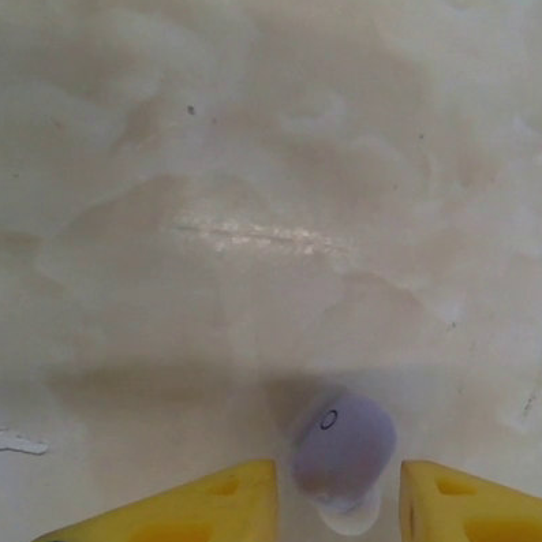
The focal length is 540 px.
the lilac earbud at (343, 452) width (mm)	16
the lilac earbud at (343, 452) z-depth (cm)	9
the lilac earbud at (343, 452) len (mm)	25
